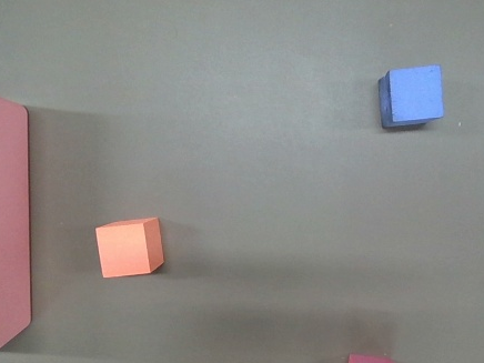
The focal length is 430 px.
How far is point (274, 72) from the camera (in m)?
0.545
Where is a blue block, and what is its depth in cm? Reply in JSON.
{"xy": [411, 91], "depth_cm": 48.8}
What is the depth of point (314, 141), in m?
0.556
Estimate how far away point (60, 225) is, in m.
0.579
